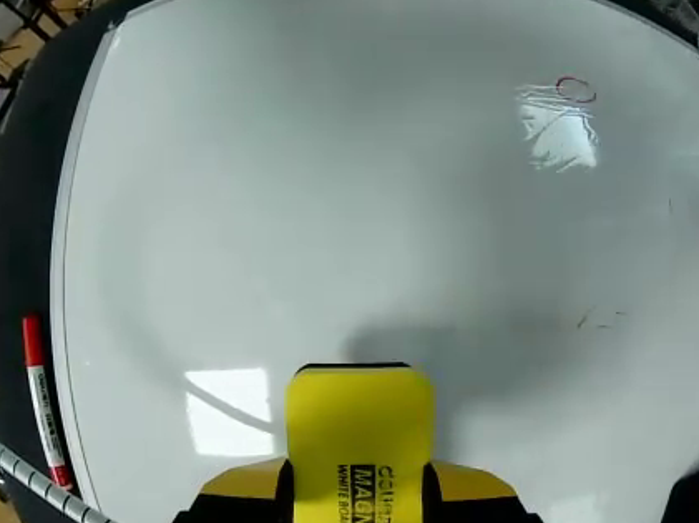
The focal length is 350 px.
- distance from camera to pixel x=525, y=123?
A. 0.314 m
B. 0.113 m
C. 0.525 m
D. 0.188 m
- D
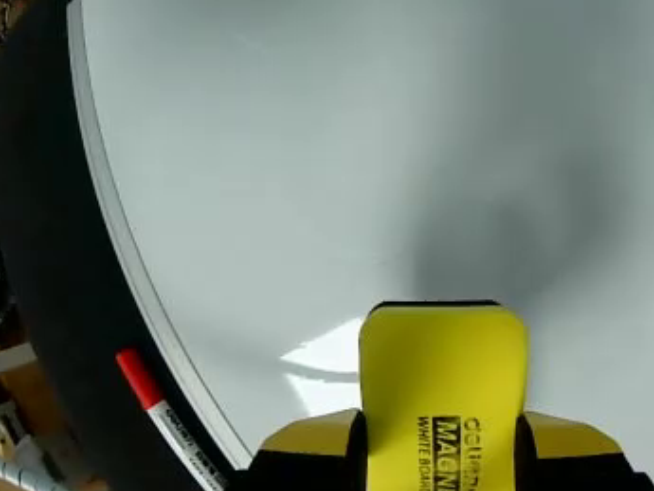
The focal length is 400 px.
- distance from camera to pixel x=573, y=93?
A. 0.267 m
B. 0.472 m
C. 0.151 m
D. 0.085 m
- C
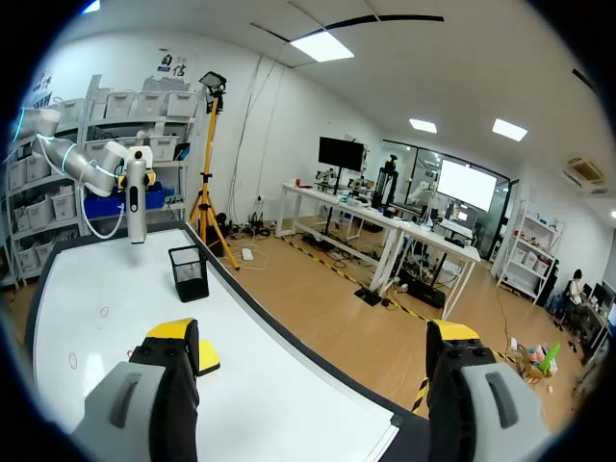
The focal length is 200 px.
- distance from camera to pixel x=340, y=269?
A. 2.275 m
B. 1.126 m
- A
